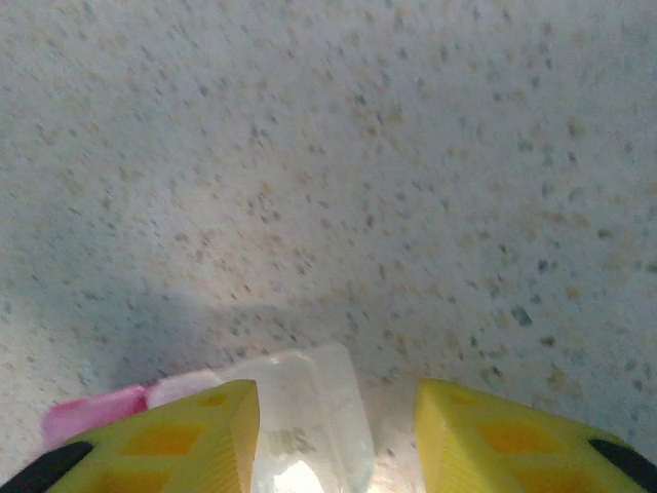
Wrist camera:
[request] Who's farther from the camera here, the surface at (480,21) or the surface at (140,176)?
[reply] the surface at (140,176)
[request] Who's farther from the camera here, the surface at (507,41) or the surface at (117,85)?
[reply] the surface at (117,85)
[request] Who's farther from the camera here, the surface at (638,137) or the surface at (309,428)?
[reply] the surface at (309,428)
[request] What's the depth of the surface at (429,192) in this frame (cm)?
[reply] 10.4 centimeters
[request] Give an estimate of the distance between the surface at (140,176) and the surface at (507,41). (in cm)
[reply] 13.0 centimeters
